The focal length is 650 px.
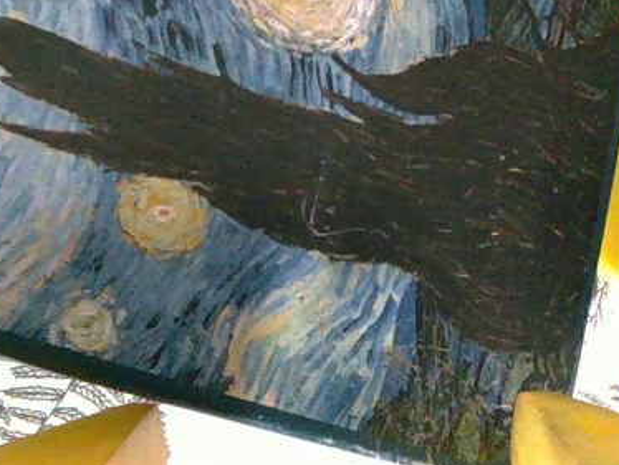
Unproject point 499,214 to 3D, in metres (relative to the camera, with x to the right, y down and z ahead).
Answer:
(0.031, -0.003, 0.106)

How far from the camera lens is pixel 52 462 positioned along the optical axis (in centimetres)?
7.6

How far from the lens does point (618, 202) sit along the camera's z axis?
119 millimetres

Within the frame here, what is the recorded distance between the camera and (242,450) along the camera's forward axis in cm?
15.7

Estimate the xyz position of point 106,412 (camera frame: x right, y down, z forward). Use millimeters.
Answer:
(-27, 24, 89)

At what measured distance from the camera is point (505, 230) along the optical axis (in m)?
0.11

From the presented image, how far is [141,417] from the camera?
8.7cm

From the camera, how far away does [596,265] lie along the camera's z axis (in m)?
0.11

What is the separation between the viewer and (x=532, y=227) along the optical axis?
10.8cm

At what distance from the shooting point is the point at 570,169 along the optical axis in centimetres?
11.1

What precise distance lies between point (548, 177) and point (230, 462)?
99 millimetres

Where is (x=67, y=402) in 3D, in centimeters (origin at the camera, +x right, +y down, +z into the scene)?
(-5.3, 3.7, 14.5)

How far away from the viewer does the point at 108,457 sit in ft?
0.25
